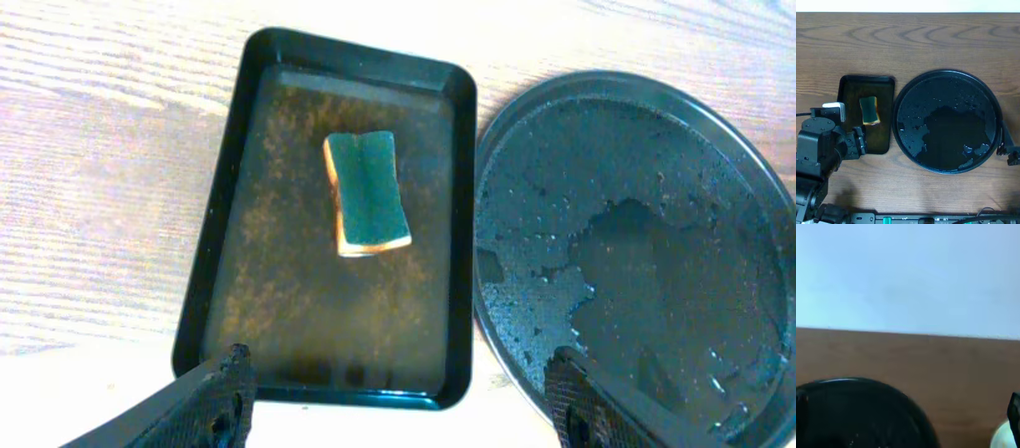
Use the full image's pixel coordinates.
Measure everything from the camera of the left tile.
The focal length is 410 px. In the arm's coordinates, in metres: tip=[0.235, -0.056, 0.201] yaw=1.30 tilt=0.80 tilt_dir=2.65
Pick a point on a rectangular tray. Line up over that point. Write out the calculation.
Rectangular tray: pixel (211, 287)
Spot straight below the gripper: (334, 361)
Offset right in the image ~ -0.088 m
Offset up in the image ~ 0.049 m
Image right, in the arm's axes = (cos(yaw), sin(yaw)) = (cos(1.30), sin(1.30)) = (0.267, 0.964)
Image up, in the arm's axes = (-sin(yaw), cos(yaw)) = (-0.964, 0.267)
Move = offset right * image right + offset up * image up = -0.088 * (0.267, 0.964) + 0.049 * (-0.964, 0.267) = (-0.071, -0.072) m
Goal = tip + move = (0.235, -0.056) + (-0.071, -0.072) = (0.164, -0.128) m
Length of the move = sqrt((-0.071)**2 + (-0.072)**2) = 0.101 m
Already lined up (within 0.02 m)? 0.101 >= 0.02, so no
